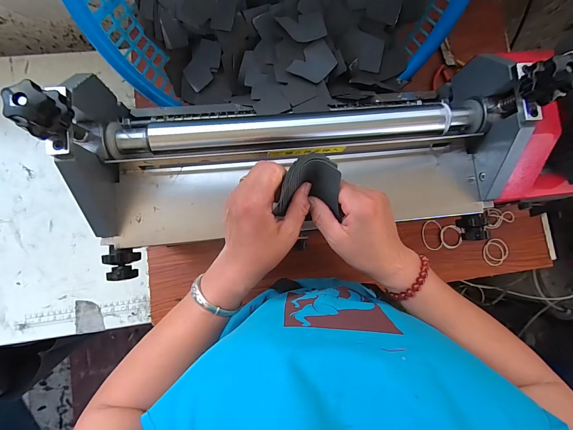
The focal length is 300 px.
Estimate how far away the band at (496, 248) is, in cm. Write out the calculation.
Opposite edges: (495, 238), (495, 266)
Actual size ≈ 6.0 cm
Size in pixels = 266 - 238 = 28 px
Depth = focal length × actual size / size in pixels = 300 × 6.0 / 28 = 64.3 cm
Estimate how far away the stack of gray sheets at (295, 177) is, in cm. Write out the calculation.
Opposite edges: (272, 212), (342, 212)
Actual size ≈ 7.1 cm
Size in pixels = 342 - 272 = 70 px
Depth = focal length × actual size / size in pixels = 300 × 7.1 / 70 = 30.4 cm
